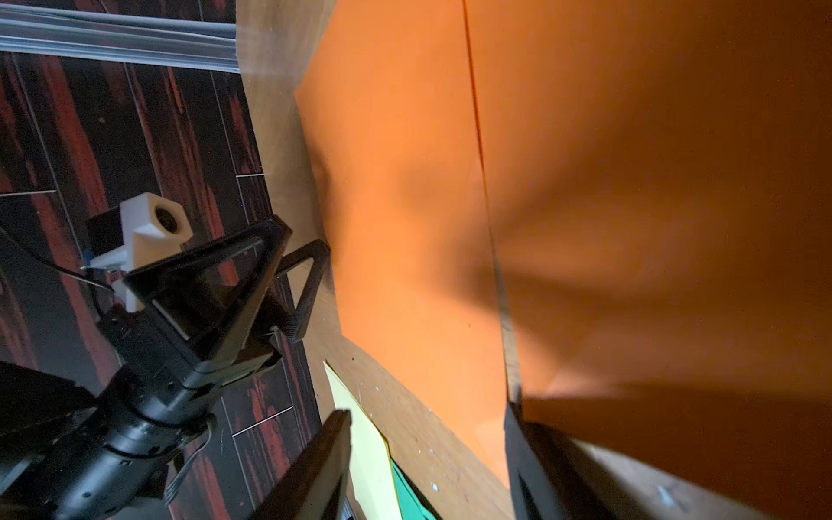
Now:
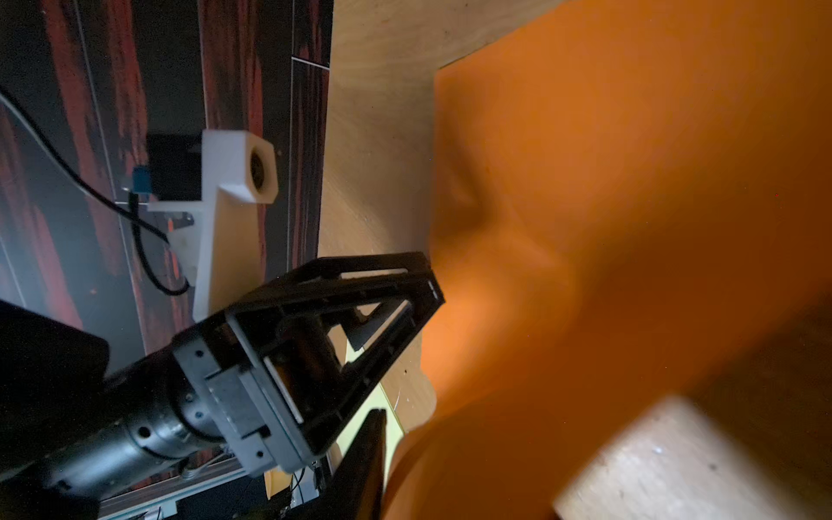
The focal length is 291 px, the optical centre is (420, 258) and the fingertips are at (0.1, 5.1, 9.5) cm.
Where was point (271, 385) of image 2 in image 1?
[160, 318]
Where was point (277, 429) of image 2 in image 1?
[172, 351]
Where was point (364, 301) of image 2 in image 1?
[227, 249]
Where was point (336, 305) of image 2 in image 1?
[204, 257]
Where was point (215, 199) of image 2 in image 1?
[133, 241]
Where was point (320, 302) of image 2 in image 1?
[191, 256]
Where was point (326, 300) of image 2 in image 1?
[195, 254]
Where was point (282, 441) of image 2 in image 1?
[177, 360]
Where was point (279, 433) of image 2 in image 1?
[174, 354]
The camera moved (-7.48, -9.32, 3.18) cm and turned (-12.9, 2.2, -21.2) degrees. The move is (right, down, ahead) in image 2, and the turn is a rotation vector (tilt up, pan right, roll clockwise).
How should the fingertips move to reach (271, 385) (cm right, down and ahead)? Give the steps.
Match in image 1: (160, 318)
Lens distortion: small
With the camera's turn undone = (160, 318) rotated by (12.9, -2.2, 21.2) degrees = (143, 149)
Parallax in y = 149 - 385 = -236 px
Pixels from centre = 149 - 258 = -109 px
Depth = (focal length * move down - pixels from centre * move ahead) / parallax = (291 * (-9.32) - (-109) * 3.18) / (-236) = (-2712.12 - (-346.62)) / (-236) = -2365.5 / (-236) = 10.0 cm
Right of the camera: about -5.1 cm
Down from the camera: about 4.1 cm
Offset = (right, down, depth) - fingertips = (-5.1, 4.1, 10.0) - (0.1, 5.1, 9.5) = (-5.2, -1.0, 0.5) cm
Is that point where the fingertips would close? no
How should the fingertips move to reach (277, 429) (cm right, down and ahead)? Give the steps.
Match in image 1: (172, 351)
Lens distortion: small
With the camera's turn undone = (172, 351) rotated by (12.9, -2.2, 21.2) degrees = (150, 187)
Parallax in y = 187 - 429 = -242 px
Pixels from centre = 187 - 258 = -71 px
Depth = (focal length * move down - pixels from centre * move ahead) / parallax = (291 * (-9.32) - (-71) * 3.18) / (-242) = (-2712.12 - (-225.78)) / (-242) = -2486.34 / (-242) = 10.3 cm
Right of the camera: about -5.0 cm
Down from the camera: about 5.7 cm
Offset = (right, down, depth) - fingertips = (-5.0, 5.7, 10.3) - (0.1, 5.1, 9.5) = (-5.1, 0.6, 0.8) cm
Is that point where the fingertips would close? no
